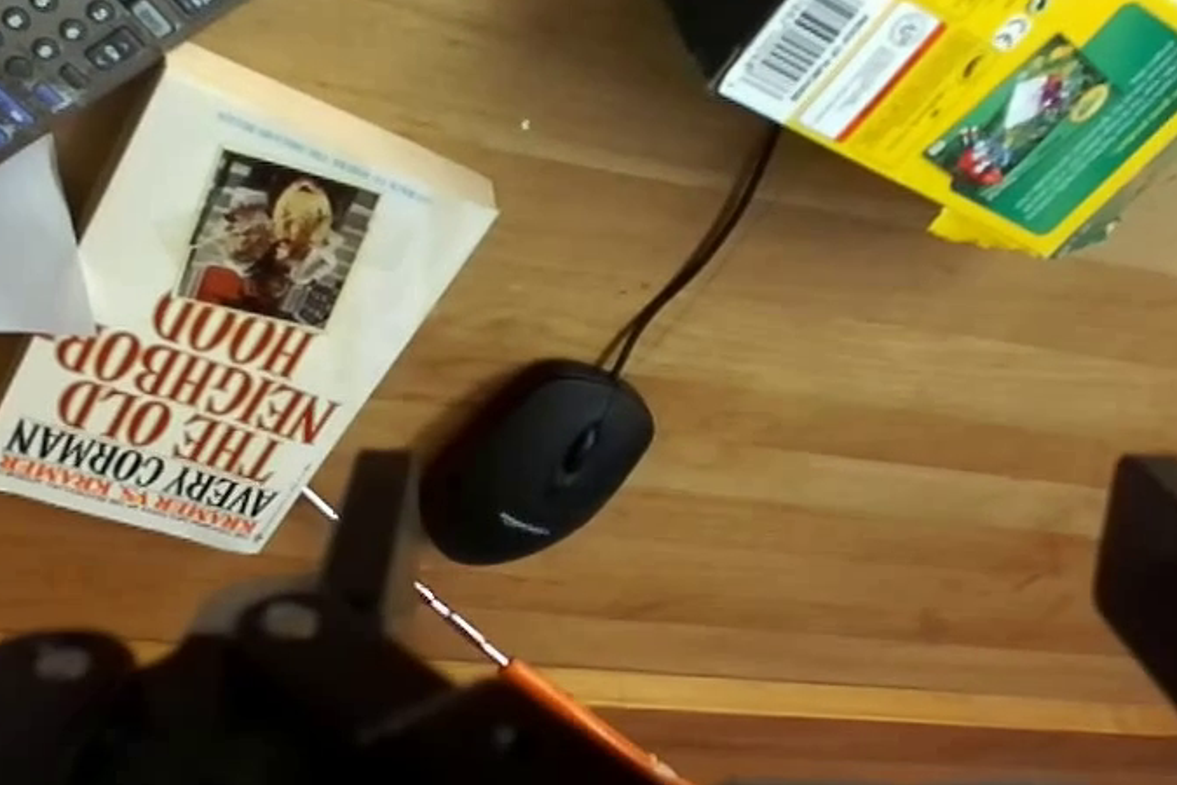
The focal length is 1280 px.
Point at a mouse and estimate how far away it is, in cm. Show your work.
Pixel: (523, 477)
Endpoints: (477, 409), (588, 520)
Size in pixels = sqrt((588 - 477)**2 + (520 - 409)**2) = 157 px
Real size ~ 5.9 cm
Distance = focal length * real size / size in pixels = 1280 * 5.9 / 157 = 48.1 cm
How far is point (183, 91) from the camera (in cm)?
34.3
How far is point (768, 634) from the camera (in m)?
0.59
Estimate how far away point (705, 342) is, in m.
0.45
